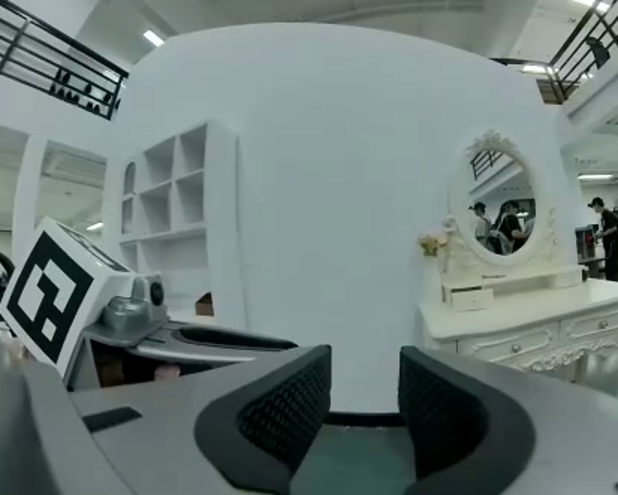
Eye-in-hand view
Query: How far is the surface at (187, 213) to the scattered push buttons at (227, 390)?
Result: No scattered push buttons in view, so I can't say.
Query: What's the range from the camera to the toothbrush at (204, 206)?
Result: I don't see the toothbrush anywhere in the frame.
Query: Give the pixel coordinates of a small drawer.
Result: (475, 293)
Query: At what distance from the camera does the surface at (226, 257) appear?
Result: ~1.32 metres.
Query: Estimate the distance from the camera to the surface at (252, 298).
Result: ~1.39 metres.
